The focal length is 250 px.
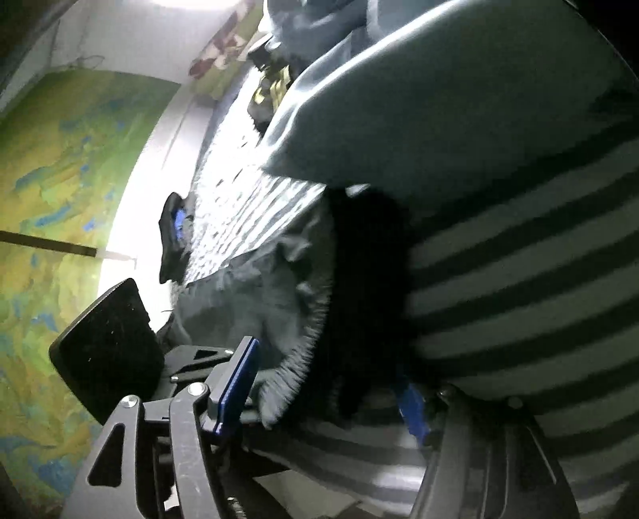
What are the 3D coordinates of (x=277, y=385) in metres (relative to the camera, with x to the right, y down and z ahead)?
(-0.021, 0.054, 0.110)

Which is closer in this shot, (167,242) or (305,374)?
(305,374)

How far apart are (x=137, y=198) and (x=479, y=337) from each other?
1311mm

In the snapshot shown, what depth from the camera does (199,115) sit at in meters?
1.16

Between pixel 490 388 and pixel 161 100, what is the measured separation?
1.73 m

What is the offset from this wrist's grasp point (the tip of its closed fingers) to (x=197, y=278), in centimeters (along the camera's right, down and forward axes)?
(-27.3, -2.6, 36.6)

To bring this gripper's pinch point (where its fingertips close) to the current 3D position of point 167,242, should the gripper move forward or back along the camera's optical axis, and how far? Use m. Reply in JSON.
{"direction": "forward", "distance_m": 0.490}

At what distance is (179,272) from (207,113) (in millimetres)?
1179

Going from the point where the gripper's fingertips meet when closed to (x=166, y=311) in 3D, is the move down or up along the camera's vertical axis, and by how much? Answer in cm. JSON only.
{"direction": "down", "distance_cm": 13.1}

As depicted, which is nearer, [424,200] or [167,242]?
[424,200]

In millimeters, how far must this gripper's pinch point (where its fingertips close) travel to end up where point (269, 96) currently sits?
245

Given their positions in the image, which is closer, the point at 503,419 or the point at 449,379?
the point at 503,419

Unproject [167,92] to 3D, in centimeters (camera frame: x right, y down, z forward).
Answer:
(-94.7, -113.0, 98.7)

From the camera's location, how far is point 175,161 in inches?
41.52

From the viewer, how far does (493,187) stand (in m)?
0.07

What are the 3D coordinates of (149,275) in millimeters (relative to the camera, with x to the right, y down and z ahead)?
(-767, 9, 913)

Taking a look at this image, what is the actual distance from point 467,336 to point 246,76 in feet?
2.89

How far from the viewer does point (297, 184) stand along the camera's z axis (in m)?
0.20

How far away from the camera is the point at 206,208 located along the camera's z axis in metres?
0.52

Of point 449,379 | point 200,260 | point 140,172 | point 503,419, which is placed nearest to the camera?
point 503,419

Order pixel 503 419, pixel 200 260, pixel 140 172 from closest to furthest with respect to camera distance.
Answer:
pixel 503 419, pixel 200 260, pixel 140 172

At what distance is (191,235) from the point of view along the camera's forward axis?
62.3 centimetres

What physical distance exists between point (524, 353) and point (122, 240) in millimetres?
1251

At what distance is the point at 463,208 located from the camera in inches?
3.38

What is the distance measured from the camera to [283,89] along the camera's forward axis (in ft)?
0.63

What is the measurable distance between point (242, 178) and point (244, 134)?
126mm

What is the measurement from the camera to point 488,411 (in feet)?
0.22
